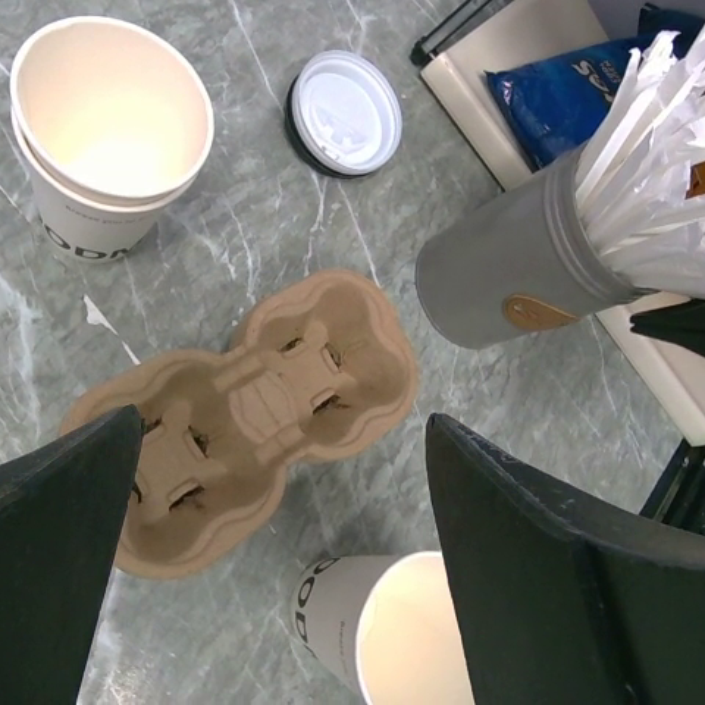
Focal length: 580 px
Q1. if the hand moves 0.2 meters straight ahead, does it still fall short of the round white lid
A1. Yes

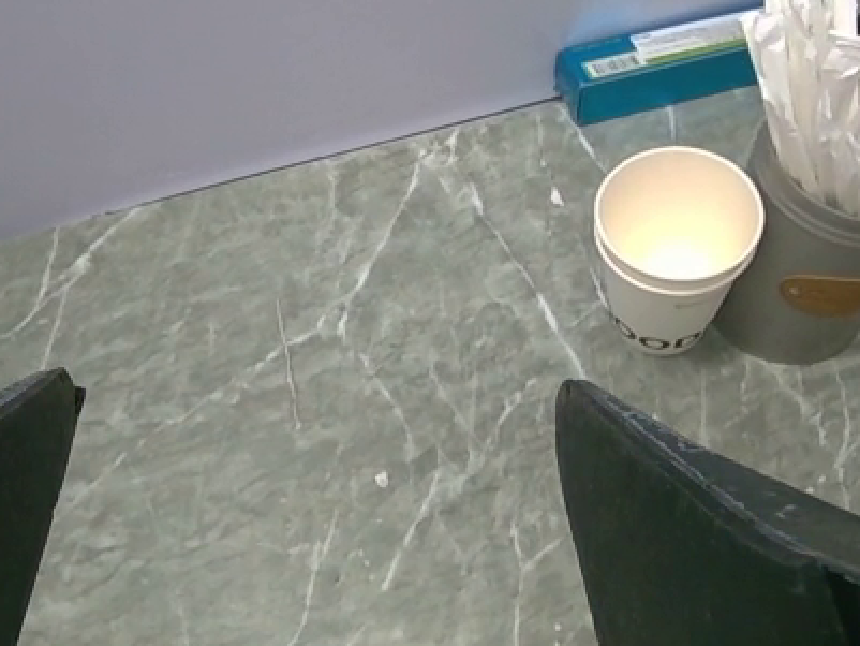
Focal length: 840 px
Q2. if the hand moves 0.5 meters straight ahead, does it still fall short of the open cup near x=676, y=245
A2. No

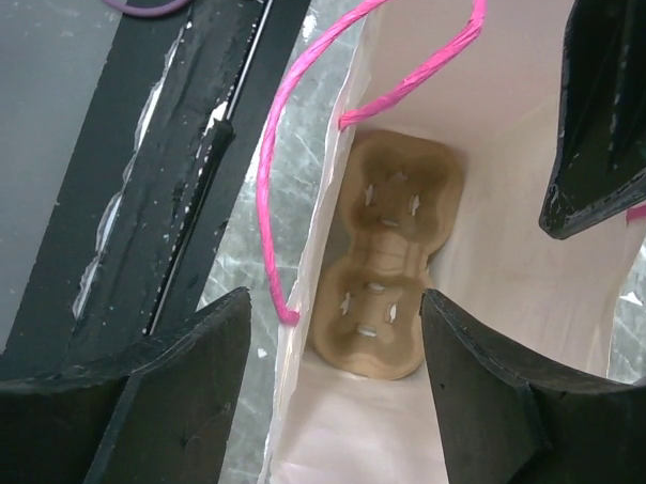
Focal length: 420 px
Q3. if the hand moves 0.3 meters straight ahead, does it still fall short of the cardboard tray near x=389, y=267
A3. No

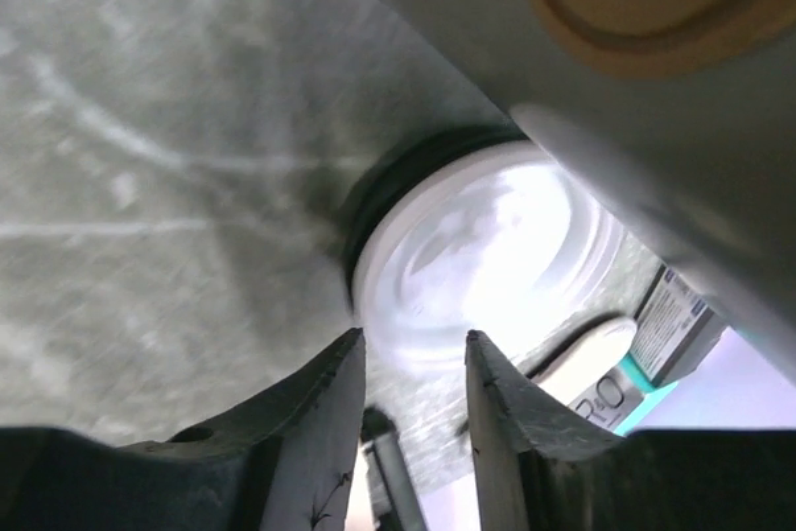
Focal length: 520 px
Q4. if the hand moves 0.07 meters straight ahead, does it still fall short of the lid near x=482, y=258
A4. No

